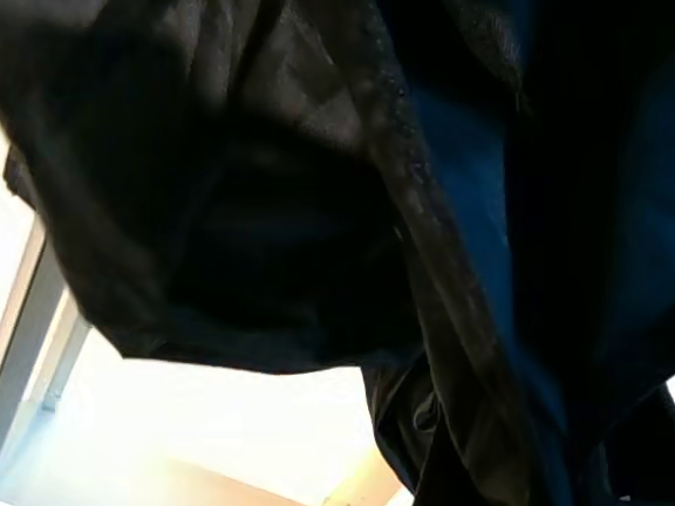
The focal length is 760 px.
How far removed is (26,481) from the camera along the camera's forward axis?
0.43 meters

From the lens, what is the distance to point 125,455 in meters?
0.46

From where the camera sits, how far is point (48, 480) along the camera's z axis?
434 mm

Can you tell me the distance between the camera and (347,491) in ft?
1.53
